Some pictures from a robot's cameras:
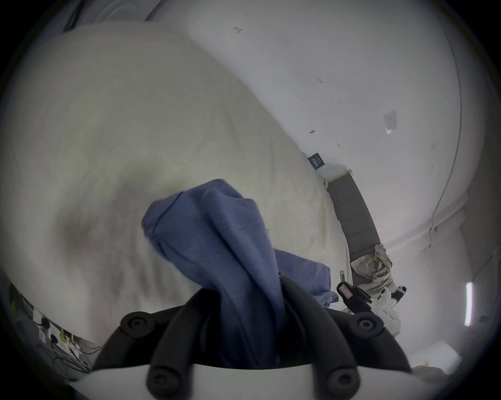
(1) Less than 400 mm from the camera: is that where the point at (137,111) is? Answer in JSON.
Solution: {"answer": true}
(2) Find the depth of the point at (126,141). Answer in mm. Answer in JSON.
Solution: {"answer_mm": 155}
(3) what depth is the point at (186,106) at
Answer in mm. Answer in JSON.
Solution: {"answer_mm": 278}
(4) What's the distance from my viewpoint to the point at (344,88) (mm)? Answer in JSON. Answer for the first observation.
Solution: {"answer_mm": 765}
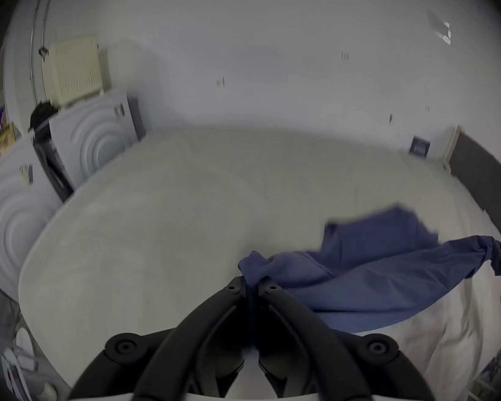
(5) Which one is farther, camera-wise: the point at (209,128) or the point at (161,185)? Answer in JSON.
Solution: {"answer": "point at (209,128)"}
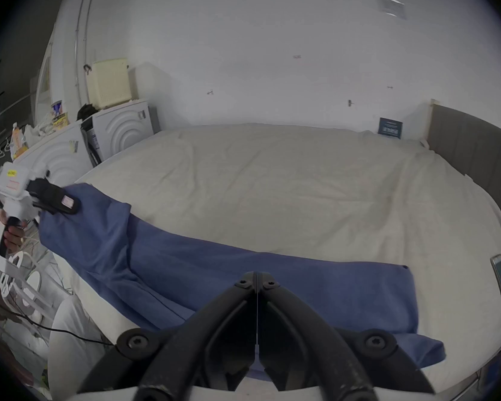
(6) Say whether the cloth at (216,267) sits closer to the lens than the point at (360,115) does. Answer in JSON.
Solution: {"answer": true}
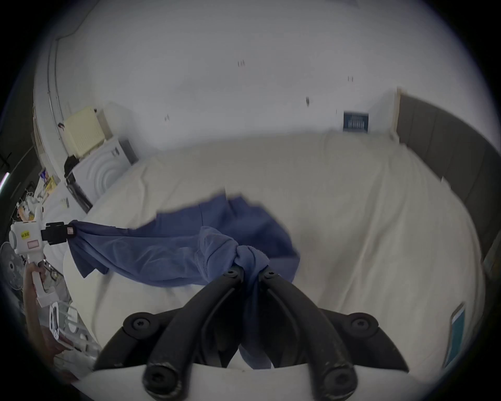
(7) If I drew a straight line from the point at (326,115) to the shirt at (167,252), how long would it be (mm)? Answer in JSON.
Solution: {"answer_mm": 986}
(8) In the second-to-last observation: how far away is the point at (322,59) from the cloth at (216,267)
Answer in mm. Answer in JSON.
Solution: {"answer_mm": 1184}
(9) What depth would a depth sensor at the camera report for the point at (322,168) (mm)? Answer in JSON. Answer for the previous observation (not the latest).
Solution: {"answer_mm": 446}
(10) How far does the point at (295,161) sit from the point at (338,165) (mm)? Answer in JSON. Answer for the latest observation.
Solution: {"answer_mm": 136}
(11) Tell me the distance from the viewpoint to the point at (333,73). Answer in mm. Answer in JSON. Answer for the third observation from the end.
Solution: {"answer_mm": 658}
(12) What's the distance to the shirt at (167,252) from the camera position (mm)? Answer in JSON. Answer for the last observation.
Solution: {"answer_mm": 250}
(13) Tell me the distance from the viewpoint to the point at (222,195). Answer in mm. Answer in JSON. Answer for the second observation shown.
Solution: {"answer_mm": 422}
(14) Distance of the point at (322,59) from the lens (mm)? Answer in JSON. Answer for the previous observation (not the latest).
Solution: {"answer_mm": 742}
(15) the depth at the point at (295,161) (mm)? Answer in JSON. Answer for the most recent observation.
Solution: {"answer_mm": 448}
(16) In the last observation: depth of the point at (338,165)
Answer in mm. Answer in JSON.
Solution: {"answer_mm": 391}
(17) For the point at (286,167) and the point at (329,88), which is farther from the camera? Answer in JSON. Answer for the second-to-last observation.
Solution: {"answer": "point at (329,88)"}
